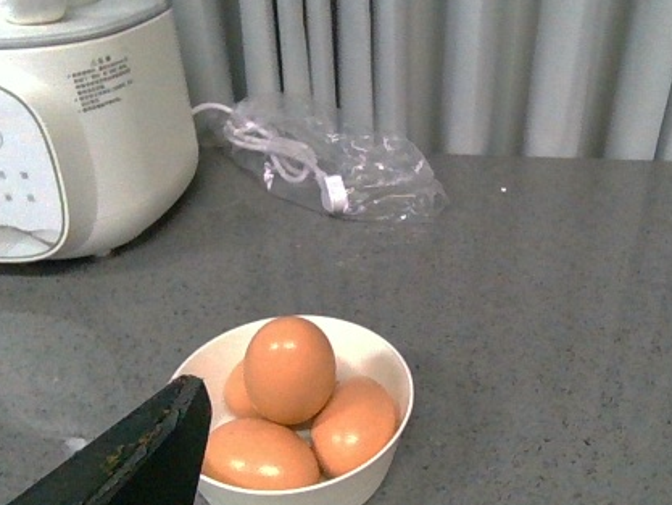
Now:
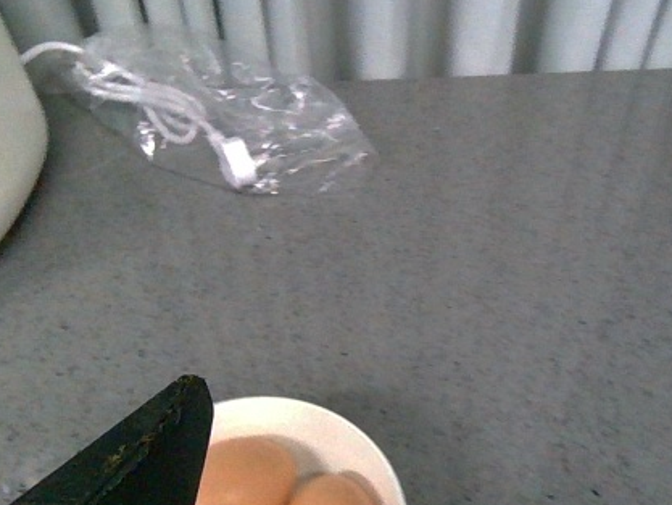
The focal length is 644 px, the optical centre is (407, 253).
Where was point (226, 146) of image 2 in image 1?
[327, 179]
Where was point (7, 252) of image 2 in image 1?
[153, 237]
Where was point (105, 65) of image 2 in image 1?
[247, 122]
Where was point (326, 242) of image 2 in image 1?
[395, 255]
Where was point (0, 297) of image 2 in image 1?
[143, 263]
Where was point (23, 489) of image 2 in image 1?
[137, 377]
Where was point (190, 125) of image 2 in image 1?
[303, 169]
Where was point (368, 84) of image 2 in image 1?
[453, 156]
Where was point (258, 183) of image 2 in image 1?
[348, 207]
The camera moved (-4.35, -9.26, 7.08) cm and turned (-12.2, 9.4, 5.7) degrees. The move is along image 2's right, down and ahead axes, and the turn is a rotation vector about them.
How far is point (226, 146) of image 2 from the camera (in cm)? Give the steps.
In image 1: (327, 179)
Lens distortion: small
With the camera's turn undone = (327, 179) rotated by (12.2, -9.4, -5.7) degrees = (195, 44)
Shift in y = 44 - 146 = -102 px
Pixels from centre = 44 - 253 = -209 px
Depth = (focal length * move down - pixels from centre * move ahead) / shift = (644 * (-9.26) - (-209) * 7.08) / (-102) = (-5963.44 - (-1479.72)) / (-102) = -4483.72 / (-102) = 44.0 cm
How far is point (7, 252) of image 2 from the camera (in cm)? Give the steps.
In image 1: (153, 237)
Lens distortion: small
With the camera's turn undone = (153, 237) rotated by (12.2, -9.4, -5.7) degrees = (5, 124)
Shift in y = 124 - 252 = -128 px
Pixels from centre = 124 - 253 = -129 px
Depth = (focal length * move down - pixels from centre * move ahead) / shift = (644 * (-9.26) - (-129) * 7.08) / (-128) = (-5963.44 - (-913.32)) / (-128) = -5050.12 / (-128) = 39.5 cm
